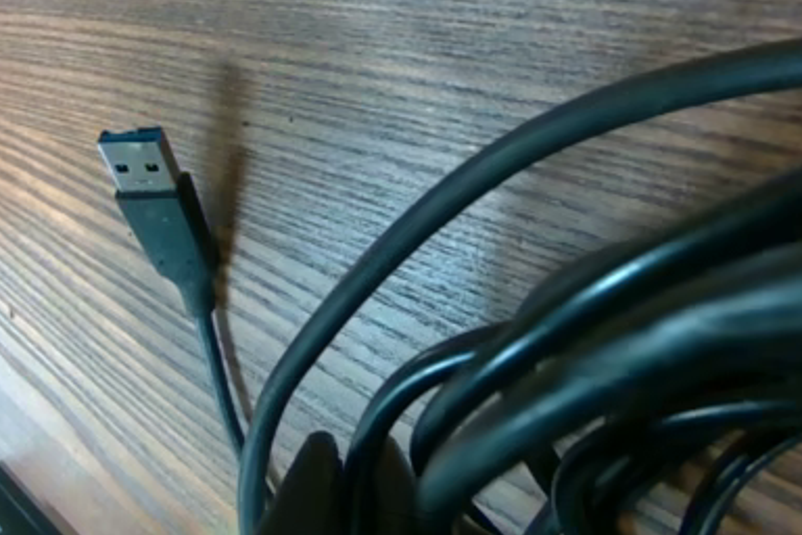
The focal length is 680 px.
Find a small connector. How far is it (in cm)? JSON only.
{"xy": [155, 189], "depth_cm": 12.6}
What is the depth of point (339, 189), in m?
0.116
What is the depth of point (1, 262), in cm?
25.3
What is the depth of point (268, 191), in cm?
13.0
